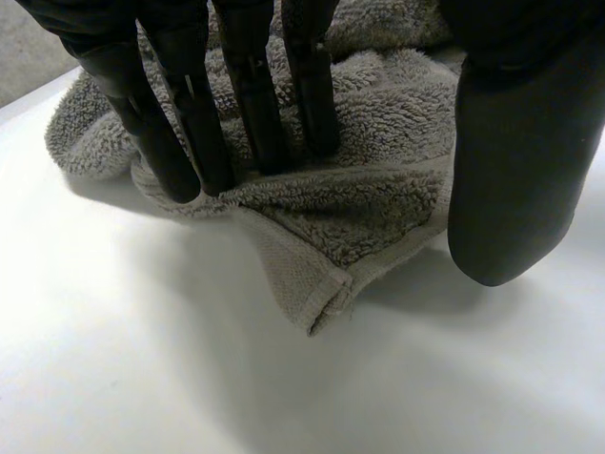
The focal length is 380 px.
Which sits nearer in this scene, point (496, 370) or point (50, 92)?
point (496, 370)

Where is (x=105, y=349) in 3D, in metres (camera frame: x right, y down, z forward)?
(-0.128, 0.079, 0.240)

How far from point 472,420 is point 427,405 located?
2.2 centimetres

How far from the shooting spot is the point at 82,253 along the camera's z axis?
0.976ft

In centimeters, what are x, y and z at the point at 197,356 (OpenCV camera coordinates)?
(-6.5, 8.0, 23.0)

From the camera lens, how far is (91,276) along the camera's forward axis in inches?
11.09

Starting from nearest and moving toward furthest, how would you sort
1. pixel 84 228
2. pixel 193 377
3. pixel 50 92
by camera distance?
pixel 193 377 → pixel 84 228 → pixel 50 92

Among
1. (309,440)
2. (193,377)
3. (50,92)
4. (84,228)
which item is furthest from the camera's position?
(50,92)

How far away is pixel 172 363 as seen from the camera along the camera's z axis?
8.99 inches

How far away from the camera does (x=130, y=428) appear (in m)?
0.21

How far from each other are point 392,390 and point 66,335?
21.5 centimetres

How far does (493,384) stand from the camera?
194mm

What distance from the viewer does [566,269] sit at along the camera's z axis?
22.4 cm

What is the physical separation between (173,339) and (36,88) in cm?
61.7

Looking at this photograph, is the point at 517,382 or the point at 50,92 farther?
the point at 50,92

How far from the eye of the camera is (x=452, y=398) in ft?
0.63

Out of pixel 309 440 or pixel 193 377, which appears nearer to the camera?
pixel 309 440

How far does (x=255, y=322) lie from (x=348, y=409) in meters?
0.08

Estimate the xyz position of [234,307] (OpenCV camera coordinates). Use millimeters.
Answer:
(-45, 53, 246)

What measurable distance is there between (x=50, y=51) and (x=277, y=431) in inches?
28.72

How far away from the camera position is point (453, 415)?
18.7 centimetres

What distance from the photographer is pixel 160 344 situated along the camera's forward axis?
9.36 inches
